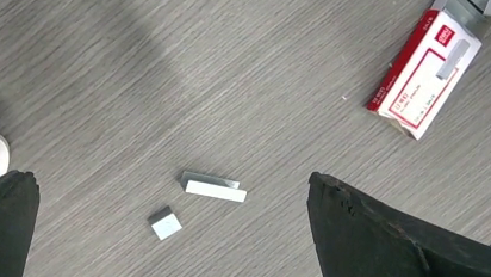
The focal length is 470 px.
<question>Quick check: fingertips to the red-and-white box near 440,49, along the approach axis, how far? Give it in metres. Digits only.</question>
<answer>0.123</answer>
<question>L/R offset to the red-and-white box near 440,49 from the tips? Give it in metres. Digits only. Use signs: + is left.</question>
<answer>-0.155</answer>
